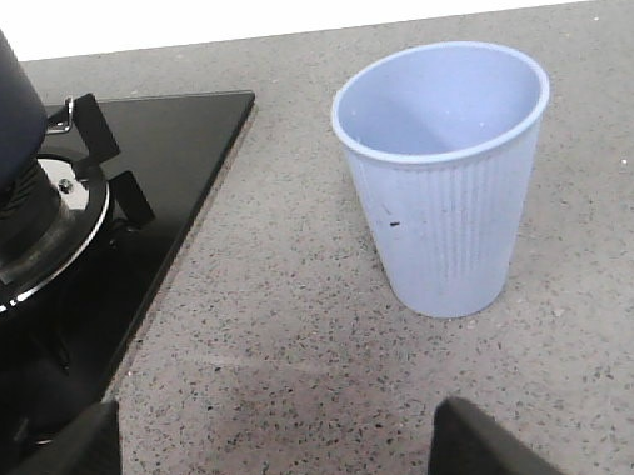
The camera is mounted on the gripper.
Give the true size of the ribbed light blue cup @ <435, 125> along its longest axis. Report lengths in cm. Roughly is fine. Return JSON.
=> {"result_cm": 12}
How far should the jaws open to grab the ribbed light blue cup @ <435, 125>? Report lengths in cm. Roughly is fine. Return JSON.
=> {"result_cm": 8}
